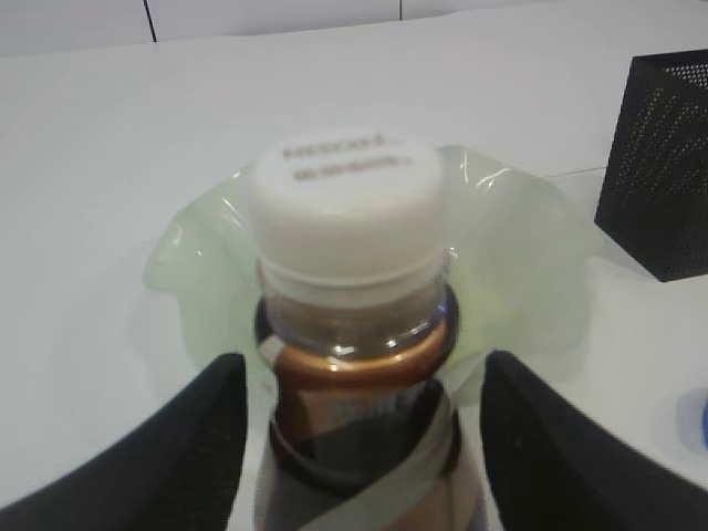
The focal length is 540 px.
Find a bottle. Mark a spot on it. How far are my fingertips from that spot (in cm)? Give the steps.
Where the fingertips would meet: pixel (365, 391), depth ≈ 12.0 cm
Bottle: pixel (367, 453), depth ≈ 9.4 cm
Ahead = object depth - fingertip depth = 9.4 - 12.0 = -2.6 cm
Right of the fingertips ≈ 0.0 cm
Down from the fingertips ≈ 0.4 cm
Distance = √(ahead² + right² + down²) = √((-2.6)² + 0.0² + 0.4²) = 2.6 cm
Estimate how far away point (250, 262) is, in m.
0.314
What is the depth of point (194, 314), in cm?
24.2
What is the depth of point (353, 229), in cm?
7.5
